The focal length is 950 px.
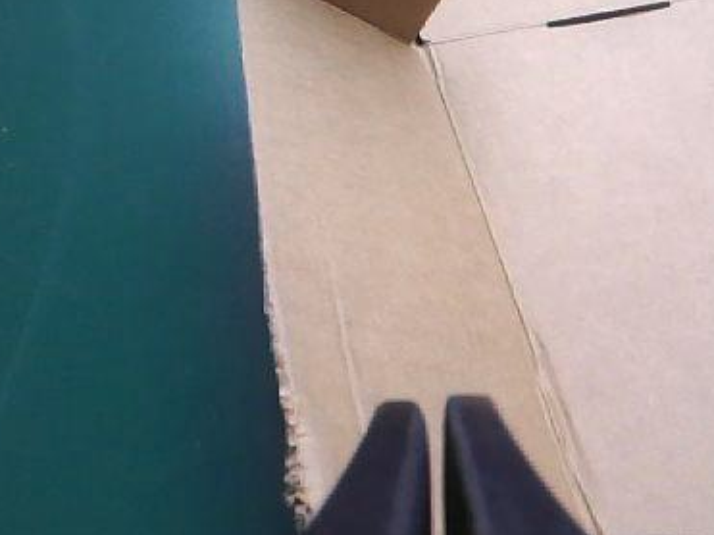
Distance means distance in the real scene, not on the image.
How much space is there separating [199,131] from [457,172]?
4.49 inches

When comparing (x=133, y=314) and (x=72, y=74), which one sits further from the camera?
(x=72, y=74)

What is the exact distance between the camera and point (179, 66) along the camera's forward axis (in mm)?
440

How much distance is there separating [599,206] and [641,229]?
1.9 cm

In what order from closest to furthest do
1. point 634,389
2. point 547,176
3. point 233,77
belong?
1. point 634,389
2. point 547,176
3. point 233,77

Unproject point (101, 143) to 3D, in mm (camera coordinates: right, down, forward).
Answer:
(-108, -53, 410)

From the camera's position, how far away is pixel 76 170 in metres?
0.400

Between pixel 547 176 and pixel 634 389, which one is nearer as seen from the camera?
pixel 634 389

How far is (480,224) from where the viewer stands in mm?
358

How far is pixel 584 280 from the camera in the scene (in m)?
0.334

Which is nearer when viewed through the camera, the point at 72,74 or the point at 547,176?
the point at 547,176

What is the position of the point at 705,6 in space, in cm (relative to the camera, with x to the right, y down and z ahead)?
(16.3, -12.2, 43.2)

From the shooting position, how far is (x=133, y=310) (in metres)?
0.347

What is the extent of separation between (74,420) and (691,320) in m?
0.207

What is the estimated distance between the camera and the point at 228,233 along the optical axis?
36.7cm

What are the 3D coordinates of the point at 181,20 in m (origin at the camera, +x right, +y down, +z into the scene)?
(-0.085, -0.121, 0.465)

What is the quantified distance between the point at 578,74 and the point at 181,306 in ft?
0.649

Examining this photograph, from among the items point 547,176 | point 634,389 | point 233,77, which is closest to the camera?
point 634,389

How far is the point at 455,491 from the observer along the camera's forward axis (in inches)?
3.84

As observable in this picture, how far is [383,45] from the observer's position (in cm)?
40.6

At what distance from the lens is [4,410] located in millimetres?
325

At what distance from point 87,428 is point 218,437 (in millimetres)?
43

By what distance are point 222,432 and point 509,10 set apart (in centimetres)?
25.0
